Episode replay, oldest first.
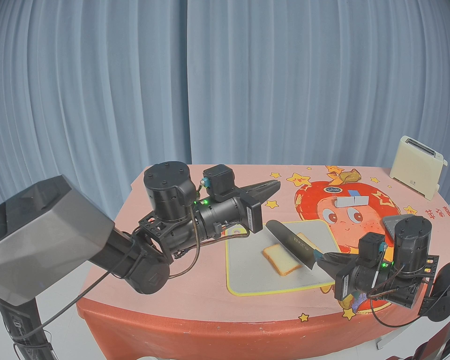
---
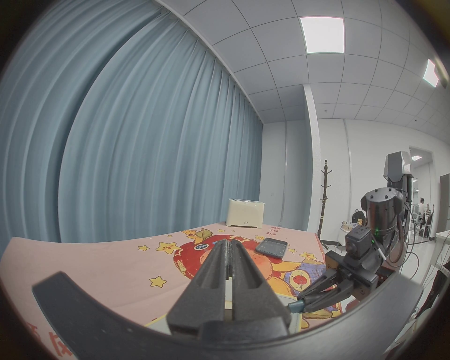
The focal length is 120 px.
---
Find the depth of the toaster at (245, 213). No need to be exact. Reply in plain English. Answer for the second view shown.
28 inches or so.
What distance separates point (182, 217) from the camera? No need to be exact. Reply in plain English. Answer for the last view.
That's 44 inches.
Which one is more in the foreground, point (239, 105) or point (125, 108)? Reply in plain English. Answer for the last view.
Point (125, 108) is closer to the camera.
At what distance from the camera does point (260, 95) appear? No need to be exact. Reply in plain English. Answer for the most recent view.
82 inches from the camera.
